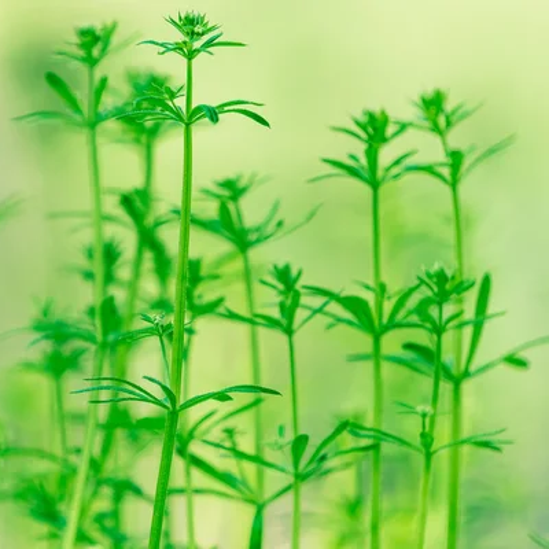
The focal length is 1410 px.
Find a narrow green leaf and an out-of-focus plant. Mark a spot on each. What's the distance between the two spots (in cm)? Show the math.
Narrow green leaf: at (479, 314), depth ≈ 58.7 cm
Out-of-focus plant: at (244, 247), depth ≈ 61.3 cm
Gap in the image plane ≈ 10.0 cm
Depth gap = 61.3 - 58.7 = 2.6 cm
Total distance = √(gap in the image plane² + depth gap²) = √(10.0² + 2.6²) = 10.3 cm
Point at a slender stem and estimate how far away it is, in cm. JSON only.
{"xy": [129, 301], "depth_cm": 67.2}
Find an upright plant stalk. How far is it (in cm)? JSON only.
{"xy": [253, 367], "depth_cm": 63.7}
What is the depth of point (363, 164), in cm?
59.8
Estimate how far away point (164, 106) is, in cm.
52.0
